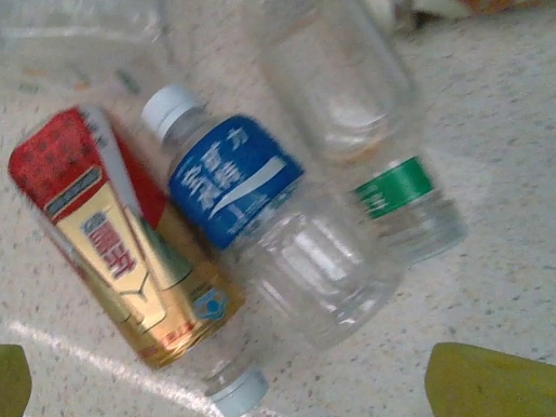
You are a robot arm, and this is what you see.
Suppose someone mistakenly exchanged the positions of the blue-labelled bottle seen at (245, 190) and the red-and-gold bottle seen at (123, 244). Would the blue-labelled bottle seen at (245, 190) end up on the left or right of the red-and-gold bottle seen at (123, 244) from this camera's view? left
Is the statement 'the red-and-gold bottle seen at (123, 244) is to the right of the gripper, as the camera sees it' true or false? false
